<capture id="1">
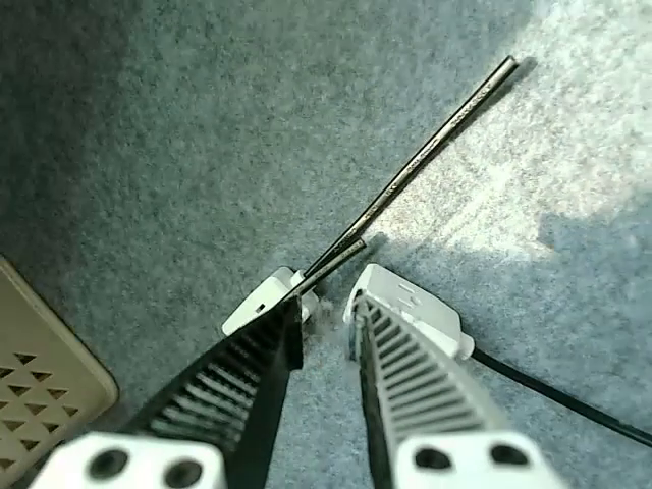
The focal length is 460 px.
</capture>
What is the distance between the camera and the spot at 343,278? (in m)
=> 0.230 m.
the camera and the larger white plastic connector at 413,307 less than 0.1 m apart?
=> No.
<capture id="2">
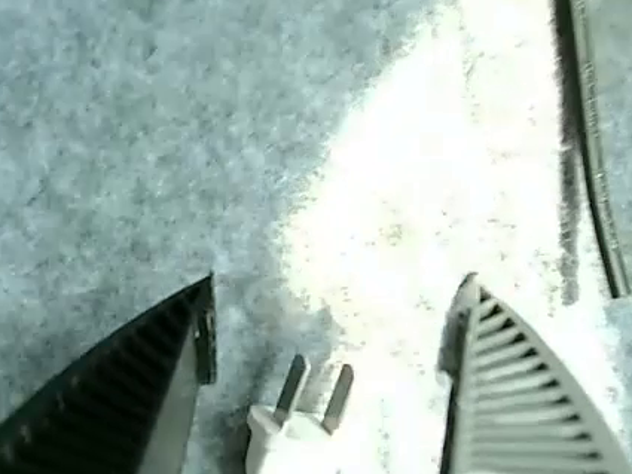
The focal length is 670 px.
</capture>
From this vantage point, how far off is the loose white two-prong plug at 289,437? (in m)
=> 0.151 m.
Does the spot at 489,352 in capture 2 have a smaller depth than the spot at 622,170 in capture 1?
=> Yes.
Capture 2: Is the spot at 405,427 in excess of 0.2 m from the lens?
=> No.
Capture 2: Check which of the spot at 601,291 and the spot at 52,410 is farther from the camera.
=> The spot at 601,291.
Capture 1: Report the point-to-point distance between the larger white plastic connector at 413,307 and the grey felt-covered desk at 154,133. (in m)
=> 0.161 m.
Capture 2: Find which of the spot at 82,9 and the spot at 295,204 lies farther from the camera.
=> The spot at 295,204.
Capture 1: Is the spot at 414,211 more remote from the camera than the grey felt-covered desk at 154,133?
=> No.
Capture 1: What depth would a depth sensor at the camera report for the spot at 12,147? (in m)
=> 0.288 m.
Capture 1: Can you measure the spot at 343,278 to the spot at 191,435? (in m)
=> 0.154 m.
